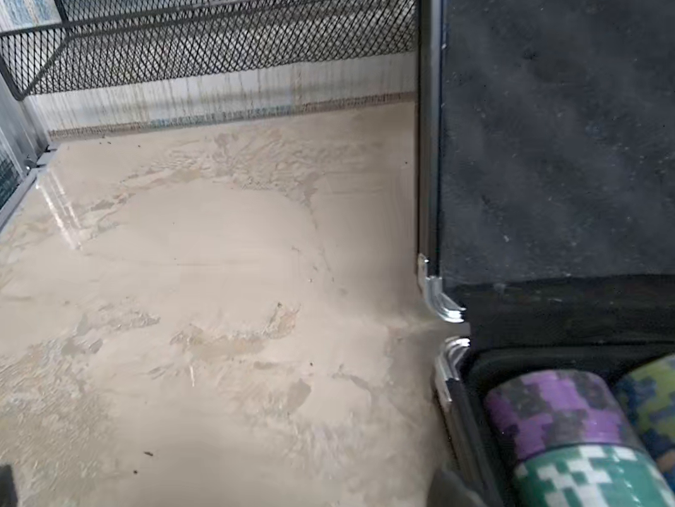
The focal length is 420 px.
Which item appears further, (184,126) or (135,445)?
(184,126)

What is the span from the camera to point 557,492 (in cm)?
15.4

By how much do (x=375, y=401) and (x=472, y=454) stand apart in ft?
0.181

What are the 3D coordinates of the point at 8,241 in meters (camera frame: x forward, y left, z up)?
(0.278, 0.255, 0.008)

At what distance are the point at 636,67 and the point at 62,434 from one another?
283 millimetres

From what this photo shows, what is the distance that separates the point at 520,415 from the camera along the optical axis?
0.171 meters

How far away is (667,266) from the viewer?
213 millimetres

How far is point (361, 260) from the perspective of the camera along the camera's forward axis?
0.914ft

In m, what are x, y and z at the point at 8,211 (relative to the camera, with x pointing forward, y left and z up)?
(0.321, 0.295, 0.035)

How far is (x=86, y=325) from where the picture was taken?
229 mm

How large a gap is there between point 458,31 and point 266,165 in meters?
0.198

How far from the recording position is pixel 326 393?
215 millimetres

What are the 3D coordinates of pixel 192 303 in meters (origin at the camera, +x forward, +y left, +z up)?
(0.247, 0.089, -0.029)

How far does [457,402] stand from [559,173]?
96mm

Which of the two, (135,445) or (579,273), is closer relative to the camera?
(135,445)

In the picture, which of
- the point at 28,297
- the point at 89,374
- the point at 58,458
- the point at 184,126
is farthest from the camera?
the point at 184,126

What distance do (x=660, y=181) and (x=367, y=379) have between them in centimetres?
13.9

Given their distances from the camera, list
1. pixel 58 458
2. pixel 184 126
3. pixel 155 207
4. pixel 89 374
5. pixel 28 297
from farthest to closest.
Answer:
1. pixel 184 126
2. pixel 155 207
3. pixel 28 297
4. pixel 89 374
5. pixel 58 458

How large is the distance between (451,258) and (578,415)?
0.067 m

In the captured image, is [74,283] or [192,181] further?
[192,181]

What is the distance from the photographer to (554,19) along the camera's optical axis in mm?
181

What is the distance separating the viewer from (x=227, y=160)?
0.351 m

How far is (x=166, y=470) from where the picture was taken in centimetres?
18.0
